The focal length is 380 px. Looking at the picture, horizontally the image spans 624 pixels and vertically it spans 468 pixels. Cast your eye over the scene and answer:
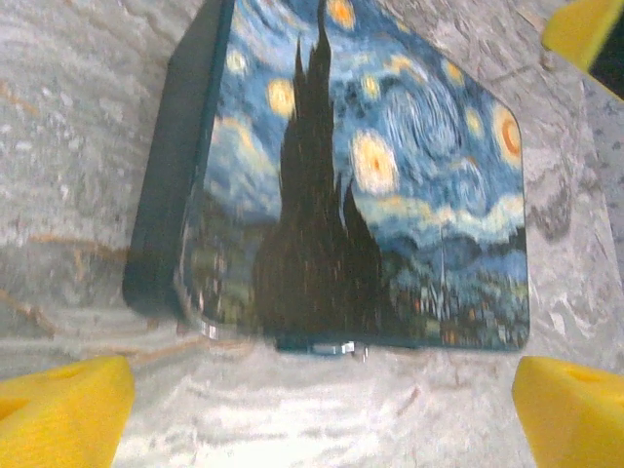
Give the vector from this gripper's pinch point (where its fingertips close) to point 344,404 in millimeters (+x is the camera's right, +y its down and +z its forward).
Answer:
(17, 57, 112)

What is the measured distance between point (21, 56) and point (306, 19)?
104mm

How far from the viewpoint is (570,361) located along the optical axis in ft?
1.273

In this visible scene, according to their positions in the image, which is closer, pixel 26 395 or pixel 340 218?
pixel 26 395

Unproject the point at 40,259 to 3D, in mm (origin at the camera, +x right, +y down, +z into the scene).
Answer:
(-94, 9, 131)

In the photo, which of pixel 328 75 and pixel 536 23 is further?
pixel 536 23

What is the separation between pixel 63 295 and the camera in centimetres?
13.4

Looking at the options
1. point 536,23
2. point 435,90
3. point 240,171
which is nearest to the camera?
point 240,171

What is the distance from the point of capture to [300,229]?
109mm

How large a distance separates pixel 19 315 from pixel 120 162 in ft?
0.213

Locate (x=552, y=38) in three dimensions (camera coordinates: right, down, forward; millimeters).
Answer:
(104, -84, 162)

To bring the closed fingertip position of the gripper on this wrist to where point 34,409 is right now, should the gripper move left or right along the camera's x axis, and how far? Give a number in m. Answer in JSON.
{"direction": "left", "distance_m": 0.050}

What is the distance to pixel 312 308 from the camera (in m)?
0.108

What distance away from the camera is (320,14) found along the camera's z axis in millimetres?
127

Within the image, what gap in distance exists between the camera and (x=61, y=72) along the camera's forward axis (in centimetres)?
14.3

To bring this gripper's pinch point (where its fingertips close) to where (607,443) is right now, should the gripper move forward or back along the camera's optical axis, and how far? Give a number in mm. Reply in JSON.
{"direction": "back", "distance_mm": 29}

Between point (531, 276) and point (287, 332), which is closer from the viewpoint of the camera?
point (287, 332)

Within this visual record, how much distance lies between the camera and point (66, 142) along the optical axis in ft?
0.463

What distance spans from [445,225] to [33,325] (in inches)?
6.05

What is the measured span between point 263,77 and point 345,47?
4.0 centimetres

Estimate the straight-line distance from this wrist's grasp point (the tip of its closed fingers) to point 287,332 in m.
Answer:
0.014

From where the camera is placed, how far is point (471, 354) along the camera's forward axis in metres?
0.282

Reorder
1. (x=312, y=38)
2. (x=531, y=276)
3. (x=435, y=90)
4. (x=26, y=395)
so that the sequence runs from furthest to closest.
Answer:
1. (x=531, y=276)
2. (x=435, y=90)
3. (x=312, y=38)
4. (x=26, y=395)

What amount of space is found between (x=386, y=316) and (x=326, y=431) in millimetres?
102

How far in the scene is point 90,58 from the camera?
150mm

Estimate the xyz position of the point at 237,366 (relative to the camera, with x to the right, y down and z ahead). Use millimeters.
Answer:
(-32, 59, 171)

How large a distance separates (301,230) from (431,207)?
0.213 feet
